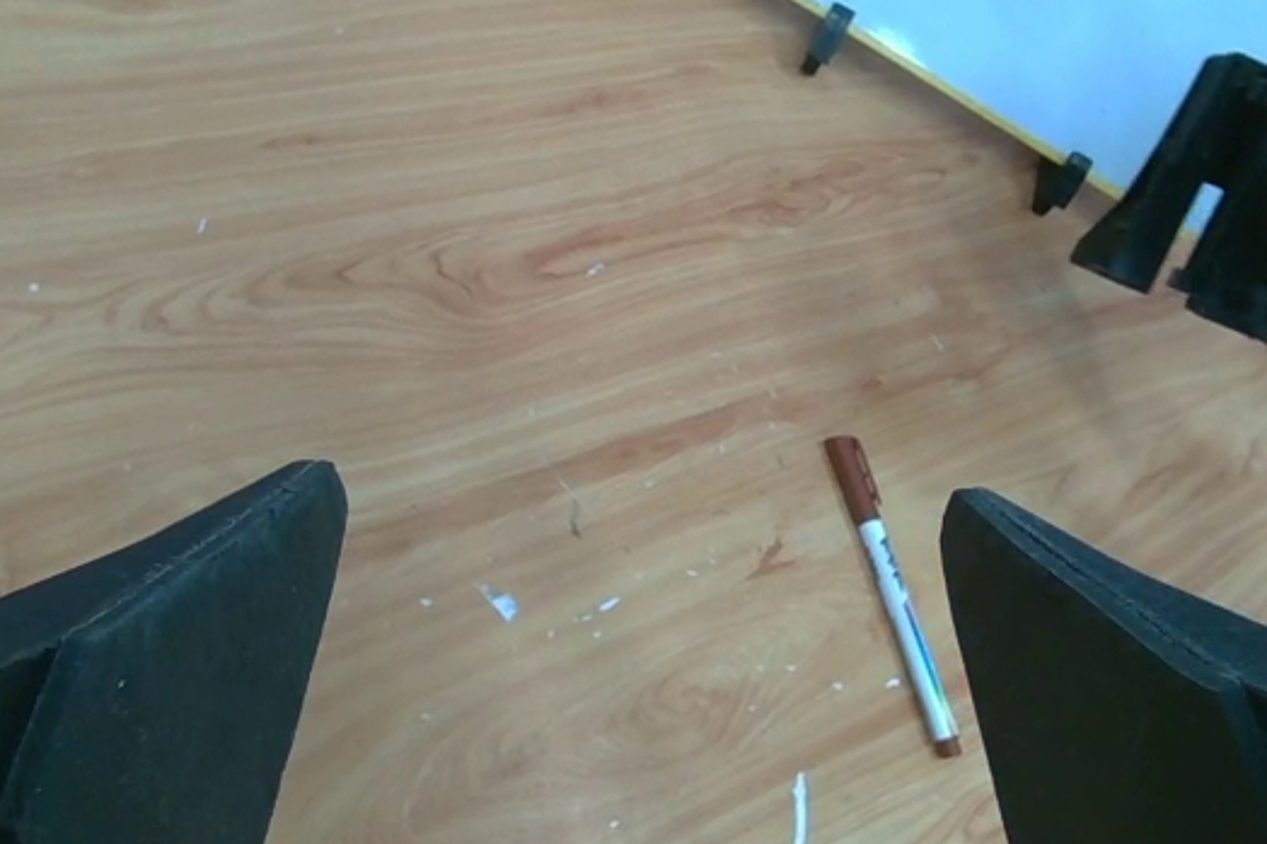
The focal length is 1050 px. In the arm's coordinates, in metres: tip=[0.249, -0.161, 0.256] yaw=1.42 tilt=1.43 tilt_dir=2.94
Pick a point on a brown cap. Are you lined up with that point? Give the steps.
Brown cap: at (840, 448)
Going straight down, the gripper lands at: (398, 780)
Offset right in the picture ≈ 0.172 m
Offset up in the picture ≈ 0.152 m
Picture right, in the arm's axes = (cos(yaw), sin(yaw)) = (cos(1.42), sin(1.42)) = (0.150, 0.989)
Picture up, in the arm's axes = (-sin(yaw), cos(yaw)) = (-0.989, 0.150)
Move = offset right × picture right + offset up × picture up = 0.172 × (0.150, 0.989) + 0.152 × (-0.989, 0.150) = (-0.125, 0.193) m
Target = tip + move = (0.249, -0.161) + (-0.125, 0.193) = (0.124, 0.032) m
Distance to move = √((-0.125)² + 0.193²) = 0.230 m
Lined up (within 0.02 m)? 0.230 ≥ 0.02, so no
